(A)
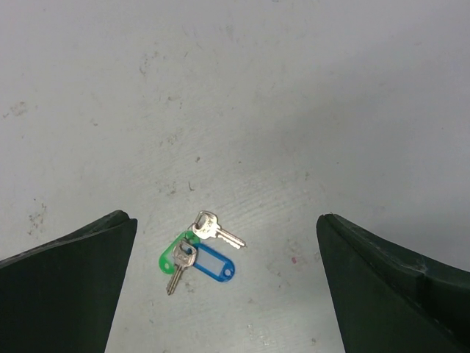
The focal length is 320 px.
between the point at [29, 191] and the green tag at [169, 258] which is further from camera the point at [29, 191]
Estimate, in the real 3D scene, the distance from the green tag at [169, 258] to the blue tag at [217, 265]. 5.0 cm
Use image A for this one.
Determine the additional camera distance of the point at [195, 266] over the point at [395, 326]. 22.1 cm
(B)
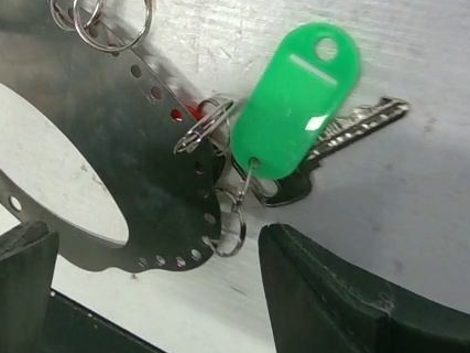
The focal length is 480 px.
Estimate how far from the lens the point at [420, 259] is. 14.6 cm
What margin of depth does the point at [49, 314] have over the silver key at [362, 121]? 11.8 cm
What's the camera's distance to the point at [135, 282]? 20.6 cm
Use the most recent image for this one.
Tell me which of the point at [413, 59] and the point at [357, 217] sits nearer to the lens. the point at [413, 59]
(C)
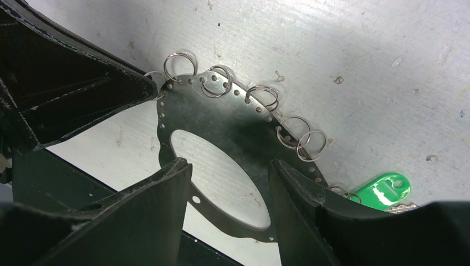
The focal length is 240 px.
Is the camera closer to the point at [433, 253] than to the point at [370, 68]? yes
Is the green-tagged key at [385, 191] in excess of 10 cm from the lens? yes
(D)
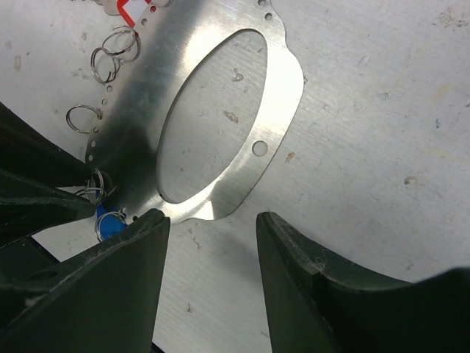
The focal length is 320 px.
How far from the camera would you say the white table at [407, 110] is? 16.8 cm
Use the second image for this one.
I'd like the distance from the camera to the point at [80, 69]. 16.1 cm
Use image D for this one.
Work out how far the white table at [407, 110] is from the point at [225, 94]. 9.9 cm
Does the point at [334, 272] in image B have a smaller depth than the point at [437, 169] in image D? yes
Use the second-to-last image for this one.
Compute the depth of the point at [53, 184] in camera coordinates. 27.8 cm
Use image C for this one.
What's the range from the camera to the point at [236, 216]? 21.6 cm
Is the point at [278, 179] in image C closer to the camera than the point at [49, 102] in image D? yes
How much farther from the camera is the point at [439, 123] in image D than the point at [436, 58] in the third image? 3.2 cm
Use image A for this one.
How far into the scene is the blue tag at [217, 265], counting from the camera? 29.4 cm
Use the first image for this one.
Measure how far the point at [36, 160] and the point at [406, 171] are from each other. 39.0 cm
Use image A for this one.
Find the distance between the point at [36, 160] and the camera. 36.9 cm
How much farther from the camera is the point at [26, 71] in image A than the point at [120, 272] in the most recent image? 31.4 cm
